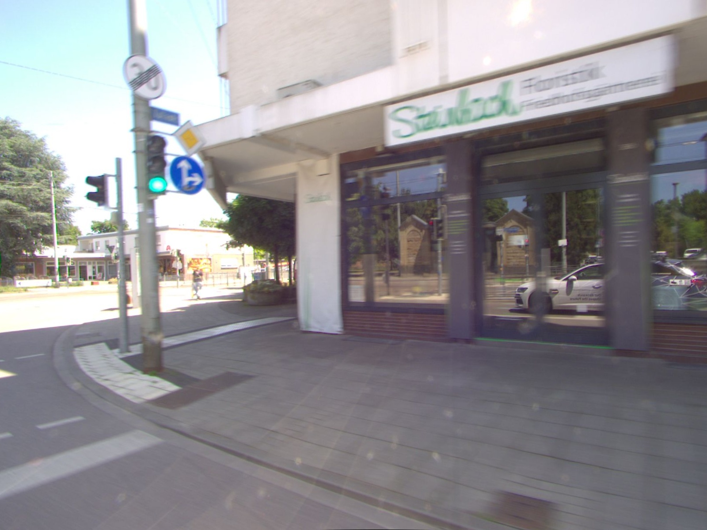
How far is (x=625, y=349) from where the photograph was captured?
5.42m

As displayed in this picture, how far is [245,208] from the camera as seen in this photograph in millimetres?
15222

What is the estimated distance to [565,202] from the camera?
1121 cm

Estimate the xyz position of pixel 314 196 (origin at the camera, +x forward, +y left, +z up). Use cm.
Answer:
(842, 74, 126)

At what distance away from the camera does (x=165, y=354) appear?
24.7 ft

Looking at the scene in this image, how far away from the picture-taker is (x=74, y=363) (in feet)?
24.7

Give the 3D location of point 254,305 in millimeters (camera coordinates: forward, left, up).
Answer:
(15028, 3387, -1343)

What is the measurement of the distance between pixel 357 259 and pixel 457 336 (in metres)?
2.53

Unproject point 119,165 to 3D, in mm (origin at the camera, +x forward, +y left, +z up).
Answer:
(8266, 4313, 1768)

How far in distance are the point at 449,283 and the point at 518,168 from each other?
321 centimetres

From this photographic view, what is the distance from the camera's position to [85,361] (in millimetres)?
7665

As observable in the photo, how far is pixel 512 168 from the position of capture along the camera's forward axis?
27.1 ft

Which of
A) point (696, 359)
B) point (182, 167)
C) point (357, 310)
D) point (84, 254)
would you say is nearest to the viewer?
point (696, 359)

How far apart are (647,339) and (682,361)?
46cm

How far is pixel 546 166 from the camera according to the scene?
827cm

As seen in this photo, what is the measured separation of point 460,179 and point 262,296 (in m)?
9.97

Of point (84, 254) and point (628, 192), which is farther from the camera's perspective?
point (84, 254)

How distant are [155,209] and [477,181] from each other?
15.9ft

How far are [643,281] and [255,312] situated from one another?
33.5ft

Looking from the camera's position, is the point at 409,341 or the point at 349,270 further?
the point at 349,270

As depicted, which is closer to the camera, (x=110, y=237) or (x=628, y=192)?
(x=628, y=192)

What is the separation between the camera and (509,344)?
634cm

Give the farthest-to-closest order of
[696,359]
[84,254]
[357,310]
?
[84,254]
[357,310]
[696,359]
